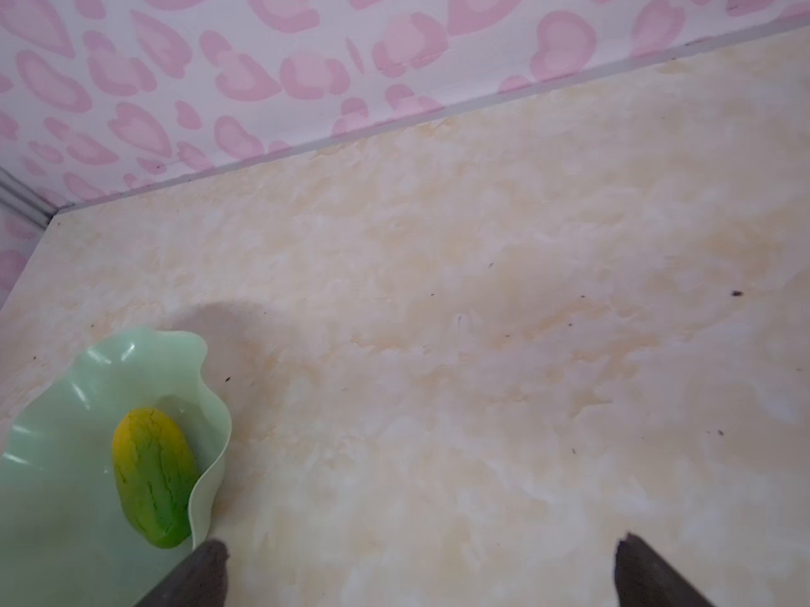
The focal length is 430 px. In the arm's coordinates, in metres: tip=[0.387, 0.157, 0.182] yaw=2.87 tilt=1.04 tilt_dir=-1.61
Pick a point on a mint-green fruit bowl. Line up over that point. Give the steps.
Mint-green fruit bowl: pixel (28, 531)
Where the gripper would land: (527, 573)
Offset right in the image ≈ -0.356 m
Offset up in the image ≈ 0.031 m
Image right, in the arm's axes = (cos(yaw), sin(yaw)) = (cos(2.87), sin(2.87)) = (-0.963, 0.268)
Image up, in the arm's axes = (-sin(yaw), cos(yaw)) = (-0.268, -0.963)
Move = offset right · image right + offset up · image up = -0.356 · (-0.963, 0.268) + 0.031 · (-0.268, -0.963) = (0.335, -0.125) m
New position = tip + move = (0.387, 0.157) + (0.335, -0.125) = (0.722, 0.032) m
Length of the move = √(0.335² + (-0.125)²) = 0.358 m
Lined up to begin with (within 0.02 m)? 0.358 ≥ 0.02, so no
